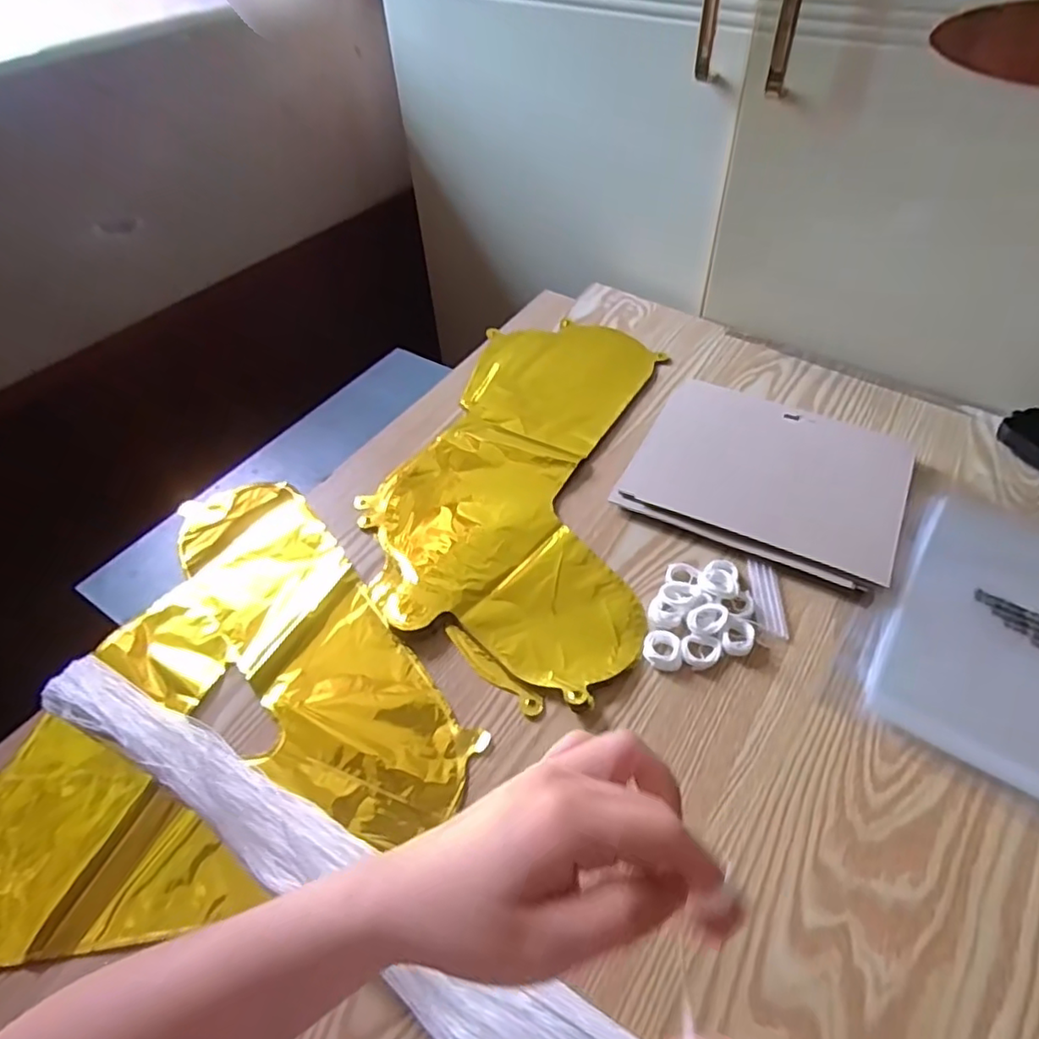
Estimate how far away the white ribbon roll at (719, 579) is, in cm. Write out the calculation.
Opposite edges: (698, 579), (739, 579)
True size ≈ 3.1 cm
Apparent size = 739 - 698 = 41 px
Focal length ≈ 640 px
Distance from the camera = focal length × true size / apparent size = 640 × 3.1 / 41 = 48.4 cm
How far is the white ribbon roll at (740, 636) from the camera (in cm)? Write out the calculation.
Opposite edges: (736, 616), (736, 657)
True size ≈ 2.9 cm
Apparent size = 657 - 616 = 41 px
Distance from the camera = focal length × true size / apparent size = 640 × 2.9 / 41 = 45.3 cm
